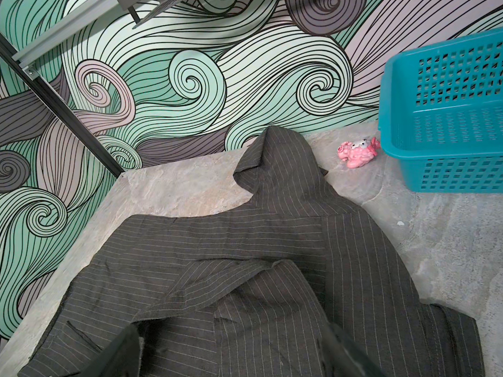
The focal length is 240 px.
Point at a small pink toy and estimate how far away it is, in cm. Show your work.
Position in the image: (357, 154)
Endpoints: (357, 140), (361, 166)
Apparent span = √((361 − 357)² + (166 − 140)²) = 26 px
Actual span ≈ 4.6 cm
Distance from the camera = focal length × actual span ÷ apparent span = 240 × 4.6 ÷ 26 = 42.5 cm
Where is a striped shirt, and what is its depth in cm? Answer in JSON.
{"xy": [247, 249], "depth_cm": 43.7}
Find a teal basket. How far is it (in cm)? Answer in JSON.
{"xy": [470, 99], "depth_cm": 42.2}
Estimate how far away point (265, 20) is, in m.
0.461
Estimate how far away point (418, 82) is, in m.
0.443
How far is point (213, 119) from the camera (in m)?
0.650
